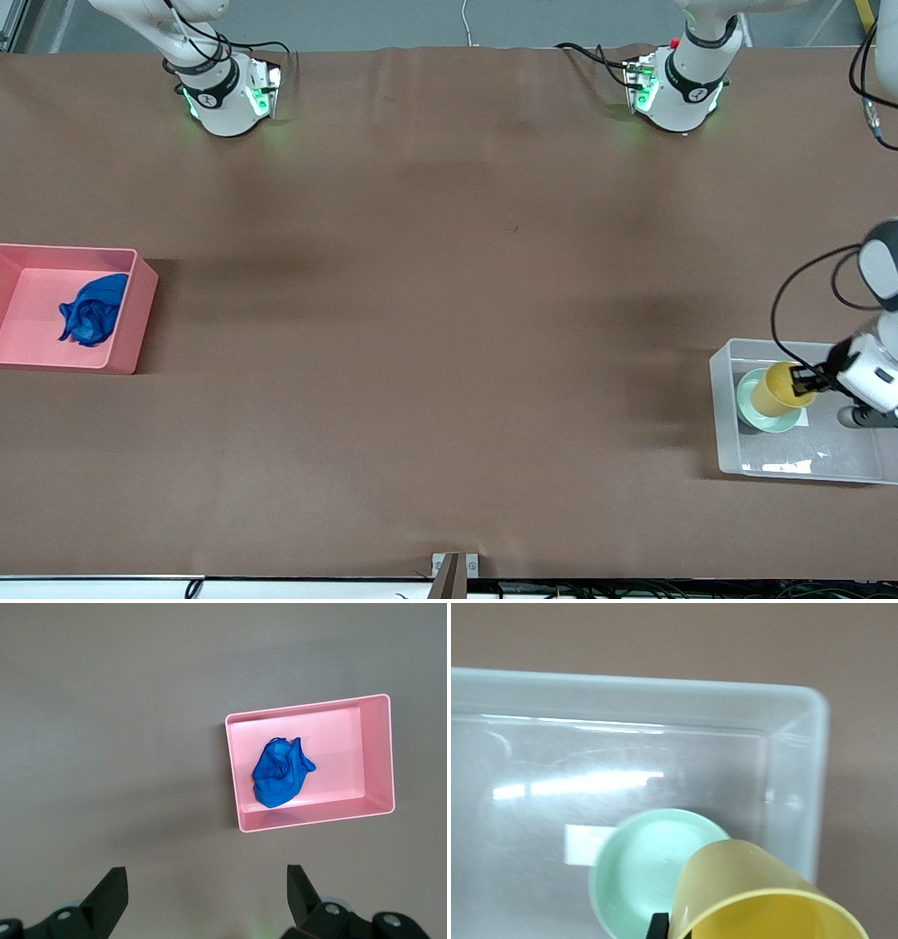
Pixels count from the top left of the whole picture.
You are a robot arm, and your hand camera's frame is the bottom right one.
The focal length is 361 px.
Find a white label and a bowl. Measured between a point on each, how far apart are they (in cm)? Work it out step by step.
White label: at (583, 843), depth: about 32.2 cm
Bowl: at (639, 875), depth: about 32.5 cm
Offset across the image: about 5.8 cm
Depth offset = 32.5 - 32.2 = 0.3 cm
Distance = sqrt(offset across the image^2 + depth offset^2) = sqrt(5.8^2 + 0.3^2) = 5.8 cm
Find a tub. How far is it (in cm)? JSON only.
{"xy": [625, 690], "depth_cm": 22.8}
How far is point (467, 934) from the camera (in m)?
0.325
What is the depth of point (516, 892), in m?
0.323
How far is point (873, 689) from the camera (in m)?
0.318
